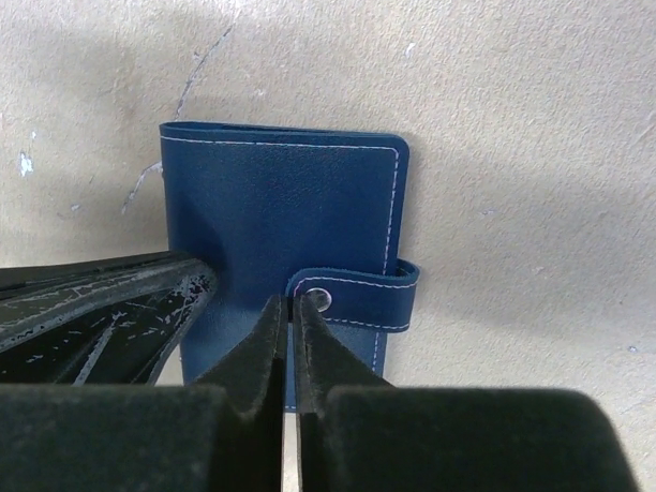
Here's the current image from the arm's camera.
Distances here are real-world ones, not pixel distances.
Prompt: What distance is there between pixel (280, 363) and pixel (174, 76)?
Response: Best guess: 10.2 centimeters.

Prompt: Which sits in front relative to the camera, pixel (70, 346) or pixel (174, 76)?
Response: Looks like pixel (70, 346).

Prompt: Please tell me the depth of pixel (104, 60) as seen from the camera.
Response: Close to 14.5 centimeters.

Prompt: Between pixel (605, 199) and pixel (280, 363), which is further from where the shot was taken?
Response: Pixel (605, 199) is the farther one.

